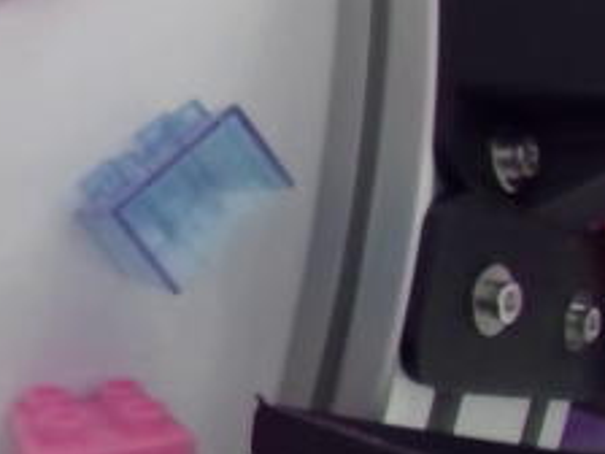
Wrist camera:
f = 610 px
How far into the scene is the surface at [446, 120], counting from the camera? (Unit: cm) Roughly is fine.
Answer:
12 centimeters.
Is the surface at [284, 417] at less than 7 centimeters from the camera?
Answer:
No.
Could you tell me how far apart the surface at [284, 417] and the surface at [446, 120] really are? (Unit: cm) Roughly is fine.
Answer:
7 centimeters.
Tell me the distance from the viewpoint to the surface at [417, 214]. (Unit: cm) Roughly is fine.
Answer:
12 centimeters.
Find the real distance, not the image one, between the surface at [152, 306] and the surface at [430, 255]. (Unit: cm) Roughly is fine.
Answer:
6 centimeters.
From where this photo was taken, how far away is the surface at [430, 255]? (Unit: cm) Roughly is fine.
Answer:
12 centimeters.
